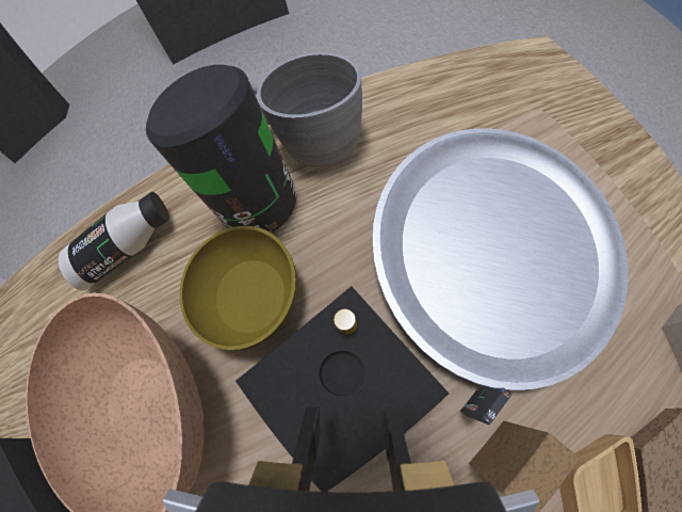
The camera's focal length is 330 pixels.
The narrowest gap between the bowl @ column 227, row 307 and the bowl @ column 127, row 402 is 0.014 m.
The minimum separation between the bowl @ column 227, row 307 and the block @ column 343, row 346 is 0.007 m.
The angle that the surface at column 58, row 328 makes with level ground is 86 deg.
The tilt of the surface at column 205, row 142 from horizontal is 89 deg.
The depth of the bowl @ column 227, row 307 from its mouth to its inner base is 0.028 m.
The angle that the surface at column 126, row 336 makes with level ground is 47 deg.
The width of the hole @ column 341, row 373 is 0.027 m.
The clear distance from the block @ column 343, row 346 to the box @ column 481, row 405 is 0.018 m.
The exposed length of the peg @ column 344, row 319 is 0.016 m.
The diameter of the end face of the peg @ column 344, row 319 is 0.011 m.
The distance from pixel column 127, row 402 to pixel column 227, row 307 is 0.120 m.
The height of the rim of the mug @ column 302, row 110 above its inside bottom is 0.060 m.
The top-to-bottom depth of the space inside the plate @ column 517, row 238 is 0.015 m.
